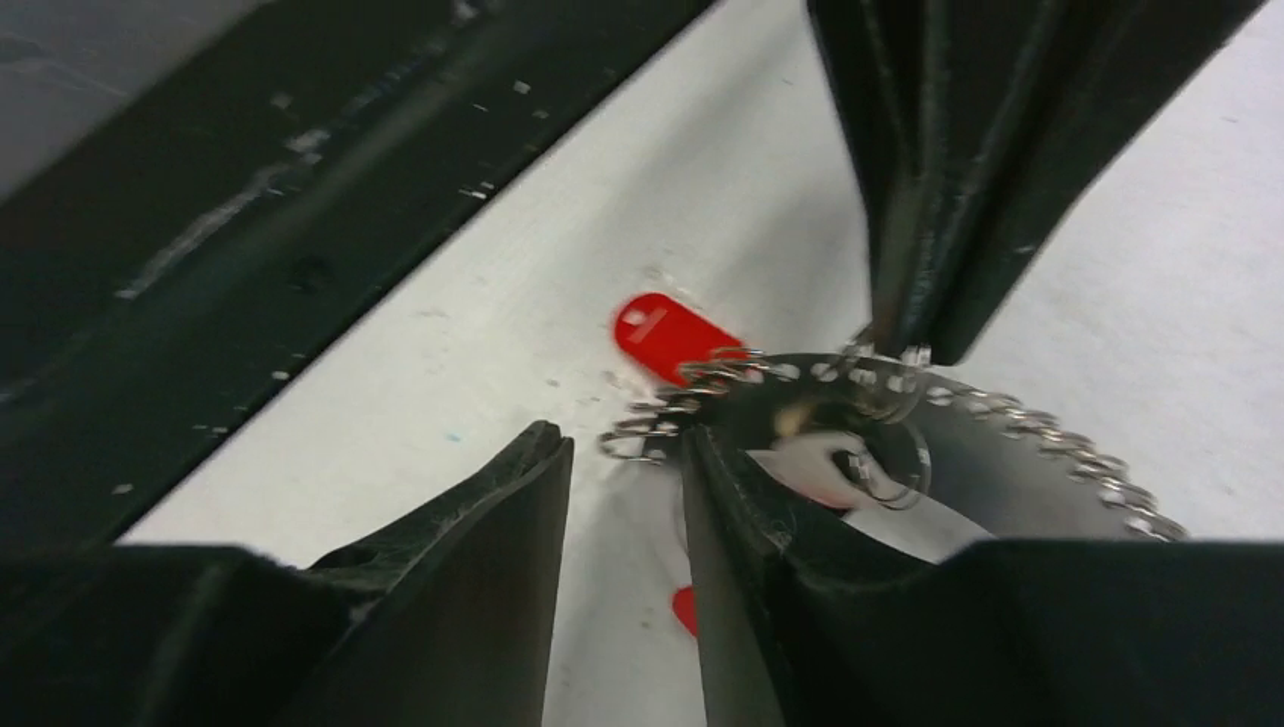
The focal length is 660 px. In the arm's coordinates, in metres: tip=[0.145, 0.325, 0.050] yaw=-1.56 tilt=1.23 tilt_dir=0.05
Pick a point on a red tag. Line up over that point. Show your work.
Red tag: pixel (666, 336)
Spot straight below the gripper: (639, 478)
Offset right in the image ≈ 0.008 m
Offset up in the image ≈ 0.041 m
Image right, in the arm's axes = (cos(yaw), sin(yaw)) = (cos(-1.56), sin(-1.56)) = (0.011, -1.000)
Image up, in the arm's axes = (-sin(yaw), cos(yaw)) = (1.000, 0.011)
Move = offset right * image right + offset up * image up = 0.008 * (0.011, -1.000) + 0.041 * (1.000, 0.011) = (0.041, -0.008) m
Target = tip + move = (0.145, 0.325) + (0.041, -0.008) = (0.186, 0.317) m
Length of the move = sqrt(0.041^2 + (-0.008)^2) = 0.042 m
Lined up before moving (within 0.02 m)? 0.042 >= 0.02, so no
